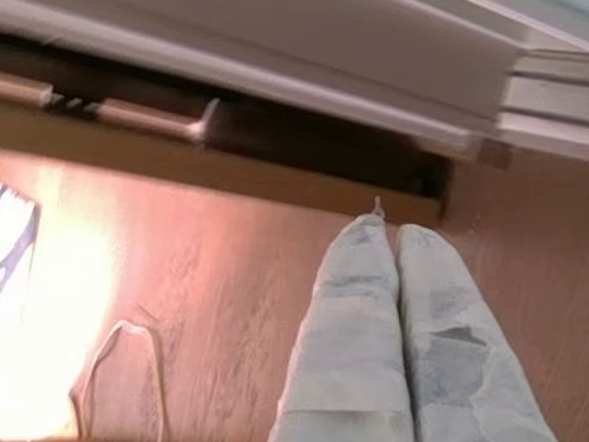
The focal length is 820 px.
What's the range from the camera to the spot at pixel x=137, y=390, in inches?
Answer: The spot at pixel x=137, y=390 sits about 77.9 inches away.
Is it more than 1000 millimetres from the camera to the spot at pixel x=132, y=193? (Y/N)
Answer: Y
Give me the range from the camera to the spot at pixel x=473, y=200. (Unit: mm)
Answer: Close to 1106 millimetres.
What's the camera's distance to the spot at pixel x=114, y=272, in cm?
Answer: 221.6 centimetres, roughly.
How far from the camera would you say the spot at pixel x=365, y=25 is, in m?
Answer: Roughly 0.885 metres from the viewpoint.
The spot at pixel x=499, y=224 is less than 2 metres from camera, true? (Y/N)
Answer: Y
